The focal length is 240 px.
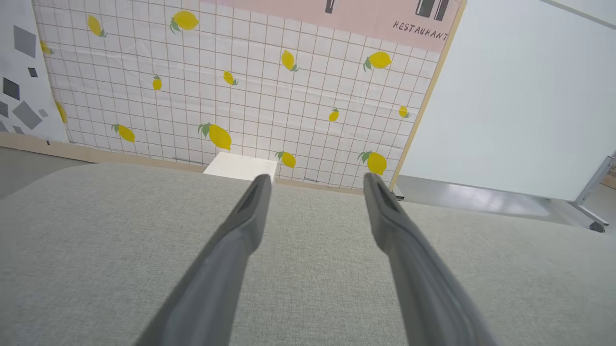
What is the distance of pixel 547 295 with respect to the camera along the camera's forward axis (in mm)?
254

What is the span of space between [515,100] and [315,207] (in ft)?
3.683

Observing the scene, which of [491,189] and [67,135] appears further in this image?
[491,189]

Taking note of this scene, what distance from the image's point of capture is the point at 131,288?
189 mm

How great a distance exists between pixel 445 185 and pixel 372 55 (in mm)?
801

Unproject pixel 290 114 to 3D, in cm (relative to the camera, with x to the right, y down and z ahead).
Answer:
(-5.7, -17.3, 81.1)

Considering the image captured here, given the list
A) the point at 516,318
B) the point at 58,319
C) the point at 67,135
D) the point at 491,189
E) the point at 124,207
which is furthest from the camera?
the point at 491,189

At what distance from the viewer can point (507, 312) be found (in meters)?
0.227

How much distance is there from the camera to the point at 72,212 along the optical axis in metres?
0.254

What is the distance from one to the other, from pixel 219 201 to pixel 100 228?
0.126m

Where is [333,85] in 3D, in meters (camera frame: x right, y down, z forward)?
(0.088, -0.258, 0.766)

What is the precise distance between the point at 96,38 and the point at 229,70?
0.416 m

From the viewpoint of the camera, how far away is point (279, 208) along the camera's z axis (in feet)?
1.054

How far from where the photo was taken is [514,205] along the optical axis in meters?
1.211

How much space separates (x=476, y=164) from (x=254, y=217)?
1.320 meters

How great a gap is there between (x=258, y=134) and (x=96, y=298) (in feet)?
2.308

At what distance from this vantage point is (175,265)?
215mm

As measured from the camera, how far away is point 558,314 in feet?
0.766

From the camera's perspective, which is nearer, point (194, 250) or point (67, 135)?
point (194, 250)

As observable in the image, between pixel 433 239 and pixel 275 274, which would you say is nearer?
pixel 275 274

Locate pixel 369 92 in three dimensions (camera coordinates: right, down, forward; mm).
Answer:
(210, -237, 779)

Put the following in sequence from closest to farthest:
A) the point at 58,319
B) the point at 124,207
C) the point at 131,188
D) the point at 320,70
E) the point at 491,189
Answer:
the point at 58,319
the point at 124,207
the point at 131,188
the point at 320,70
the point at 491,189

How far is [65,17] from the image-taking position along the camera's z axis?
0.661m
